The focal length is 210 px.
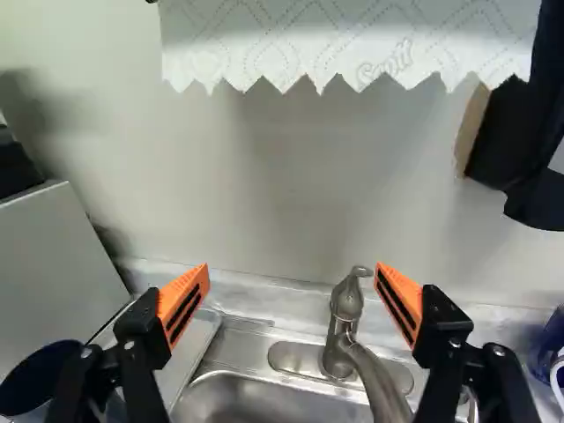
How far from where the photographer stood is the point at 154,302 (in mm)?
116

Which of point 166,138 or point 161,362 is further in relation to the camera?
point 166,138

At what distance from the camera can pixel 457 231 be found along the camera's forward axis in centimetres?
33.4

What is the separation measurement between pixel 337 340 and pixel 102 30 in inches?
22.51

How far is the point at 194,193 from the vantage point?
39.8 centimetres

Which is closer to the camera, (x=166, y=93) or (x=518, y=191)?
(x=518, y=191)

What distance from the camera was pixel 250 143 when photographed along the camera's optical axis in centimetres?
33.1

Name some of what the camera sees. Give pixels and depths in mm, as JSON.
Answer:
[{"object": "silver metal faucet", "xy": [345, 305], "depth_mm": 293}]

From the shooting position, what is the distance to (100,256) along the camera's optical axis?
0.417 m

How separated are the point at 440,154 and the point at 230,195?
1.097 ft

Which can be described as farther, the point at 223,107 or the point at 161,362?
the point at 223,107

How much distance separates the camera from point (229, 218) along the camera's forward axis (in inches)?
16.16

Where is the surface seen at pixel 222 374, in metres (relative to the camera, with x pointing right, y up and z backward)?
(-0.122, -0.279, -0.378)

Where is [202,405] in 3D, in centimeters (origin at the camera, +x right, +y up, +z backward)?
(-14.9, -31.6, -35.2)

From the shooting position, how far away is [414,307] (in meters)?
0.119

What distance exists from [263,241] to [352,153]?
23.0 cm

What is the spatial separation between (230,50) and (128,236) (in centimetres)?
52.9

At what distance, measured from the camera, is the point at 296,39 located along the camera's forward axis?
4.41 inches
